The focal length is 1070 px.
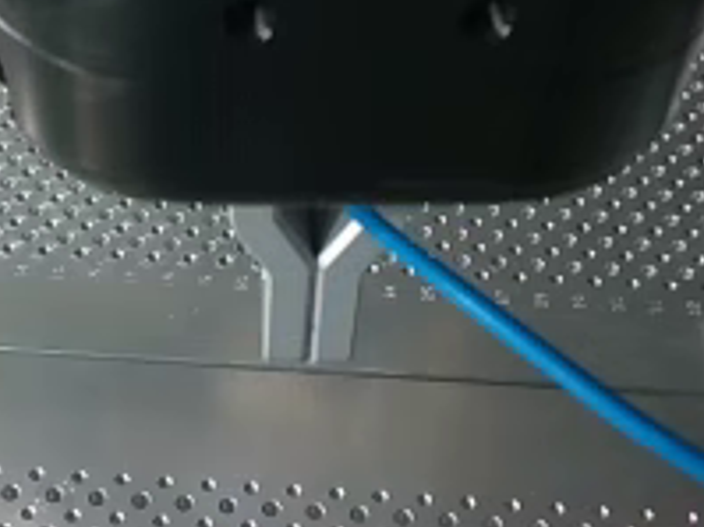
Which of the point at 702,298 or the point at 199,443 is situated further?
the point at 702,298

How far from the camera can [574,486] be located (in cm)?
51.5

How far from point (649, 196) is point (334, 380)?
0.233 metres

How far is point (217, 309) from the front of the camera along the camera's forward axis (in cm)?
56.1

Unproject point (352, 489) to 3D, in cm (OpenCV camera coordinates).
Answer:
(0.0, 10.5, 50.0)

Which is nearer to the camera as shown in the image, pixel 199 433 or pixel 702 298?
pixel 199 433

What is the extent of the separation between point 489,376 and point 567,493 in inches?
2.77

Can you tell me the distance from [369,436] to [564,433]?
0.095 meters

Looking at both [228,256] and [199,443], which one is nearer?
[199,443]

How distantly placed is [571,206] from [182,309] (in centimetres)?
23.6

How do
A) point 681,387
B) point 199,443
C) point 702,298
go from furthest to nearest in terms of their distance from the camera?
1. point 702,298
2. point 681,387
3. point 199,443

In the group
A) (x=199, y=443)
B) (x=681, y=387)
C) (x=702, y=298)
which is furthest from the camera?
(x=702, y=298)

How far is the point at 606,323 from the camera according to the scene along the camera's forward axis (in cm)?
58.4

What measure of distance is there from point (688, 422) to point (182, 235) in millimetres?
278

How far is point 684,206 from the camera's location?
0.649 m

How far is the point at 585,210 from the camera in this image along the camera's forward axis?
2.096ft

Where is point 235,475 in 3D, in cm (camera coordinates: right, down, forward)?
(-5.4, 9.9, 49.7)

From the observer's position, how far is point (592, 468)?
52.3 centimetres

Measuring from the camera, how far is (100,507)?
478mm

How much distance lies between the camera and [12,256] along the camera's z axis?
57.0 cm

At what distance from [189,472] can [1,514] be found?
8.7 cm

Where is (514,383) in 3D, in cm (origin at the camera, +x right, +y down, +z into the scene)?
(8.1, 6.1, 55.2)

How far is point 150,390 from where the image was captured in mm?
523
